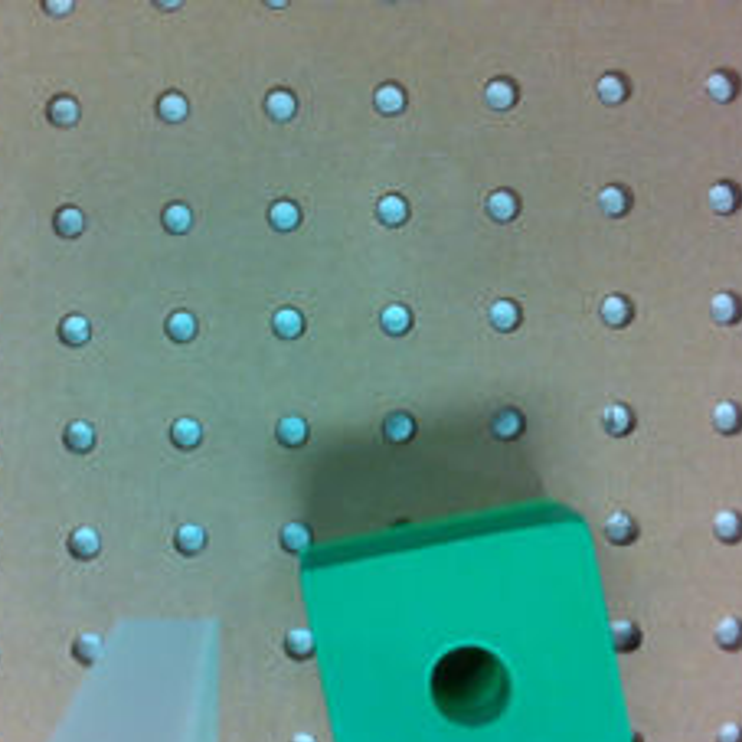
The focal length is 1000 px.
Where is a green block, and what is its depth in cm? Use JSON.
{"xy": [465, 655], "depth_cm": 22.0}
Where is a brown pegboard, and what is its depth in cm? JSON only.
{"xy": [668, 142], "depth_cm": 22.5}
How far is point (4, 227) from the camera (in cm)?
22.9
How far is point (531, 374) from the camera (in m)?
0.228
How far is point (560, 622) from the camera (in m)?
0.199
